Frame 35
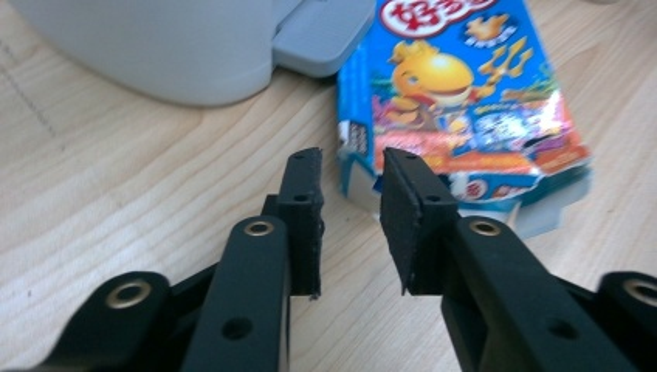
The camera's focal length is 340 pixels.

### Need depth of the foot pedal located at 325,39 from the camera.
17.7 centimetres

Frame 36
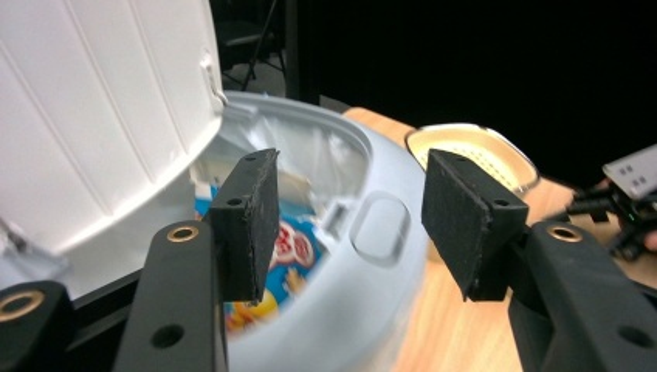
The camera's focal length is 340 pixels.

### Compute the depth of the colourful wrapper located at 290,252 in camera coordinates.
26.0 centimetres

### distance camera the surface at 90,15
15.7 centimetres

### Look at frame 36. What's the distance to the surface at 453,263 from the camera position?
9.1 centimetres

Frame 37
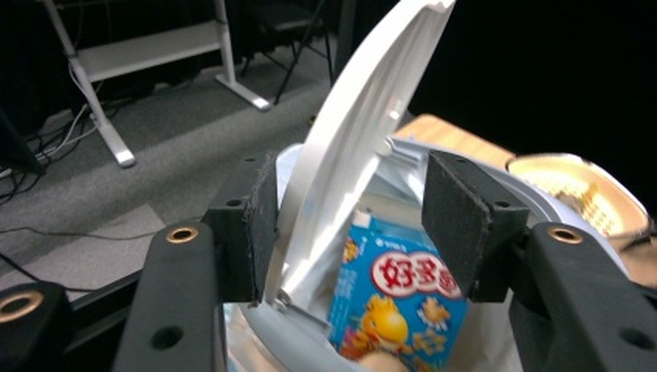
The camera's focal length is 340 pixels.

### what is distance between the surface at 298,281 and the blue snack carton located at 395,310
14.8 centimetres

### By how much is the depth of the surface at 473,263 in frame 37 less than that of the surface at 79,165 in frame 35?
8.1 centimetres

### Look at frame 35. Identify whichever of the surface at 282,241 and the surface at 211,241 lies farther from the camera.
The surface at 211,241

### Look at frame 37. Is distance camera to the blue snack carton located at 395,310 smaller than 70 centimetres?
Yep

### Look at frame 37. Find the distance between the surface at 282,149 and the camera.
169.2 centimetres

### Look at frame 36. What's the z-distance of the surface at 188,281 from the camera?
5.9 centimetres

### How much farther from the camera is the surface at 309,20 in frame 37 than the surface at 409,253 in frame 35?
178.0 centimetres

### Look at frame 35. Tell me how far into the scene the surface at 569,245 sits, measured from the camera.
16.7 centimetres

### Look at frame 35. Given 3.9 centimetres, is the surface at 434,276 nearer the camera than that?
Nope

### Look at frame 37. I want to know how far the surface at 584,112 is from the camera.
92.7 centimetres

